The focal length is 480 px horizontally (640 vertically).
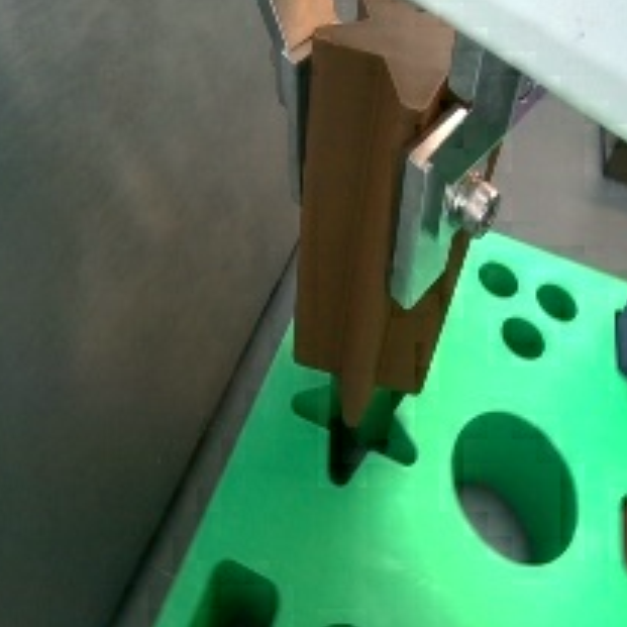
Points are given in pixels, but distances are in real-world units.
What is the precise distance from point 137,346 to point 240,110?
0.14 m

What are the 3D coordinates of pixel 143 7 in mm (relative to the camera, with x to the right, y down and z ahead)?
(-95, -128, 268)

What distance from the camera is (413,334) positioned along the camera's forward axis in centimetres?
17.0

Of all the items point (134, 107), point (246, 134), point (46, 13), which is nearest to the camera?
point (46, 13)

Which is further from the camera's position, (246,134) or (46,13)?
(246,134)

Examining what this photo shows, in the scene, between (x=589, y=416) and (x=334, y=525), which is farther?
(x=589, y=416)

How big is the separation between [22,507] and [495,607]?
0.18 metres

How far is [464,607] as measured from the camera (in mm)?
167

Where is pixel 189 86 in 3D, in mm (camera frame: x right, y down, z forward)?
(-73, -100, 283)

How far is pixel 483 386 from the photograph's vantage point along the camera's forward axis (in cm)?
21.7

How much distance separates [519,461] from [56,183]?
235 mm

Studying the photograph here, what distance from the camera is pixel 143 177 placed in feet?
0.82

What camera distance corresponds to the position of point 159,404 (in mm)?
236

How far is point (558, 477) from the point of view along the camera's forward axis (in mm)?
203

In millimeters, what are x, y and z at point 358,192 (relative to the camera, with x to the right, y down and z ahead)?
(14, -28, 145)

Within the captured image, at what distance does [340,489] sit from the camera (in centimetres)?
19.0

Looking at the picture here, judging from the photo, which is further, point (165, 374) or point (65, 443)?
point (165, 374)

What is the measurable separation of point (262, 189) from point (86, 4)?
0.397ft

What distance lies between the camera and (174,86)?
0.27 meters

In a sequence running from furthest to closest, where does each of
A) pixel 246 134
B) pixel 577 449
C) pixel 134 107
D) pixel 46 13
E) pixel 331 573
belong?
pixel 246 134 → pixel 134 107 → pixel 46 13 → pixel 577 449 → pixel 331 573

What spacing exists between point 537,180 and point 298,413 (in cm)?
28.7

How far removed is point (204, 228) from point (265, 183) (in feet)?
0.20

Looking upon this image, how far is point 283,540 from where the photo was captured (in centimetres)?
17.9
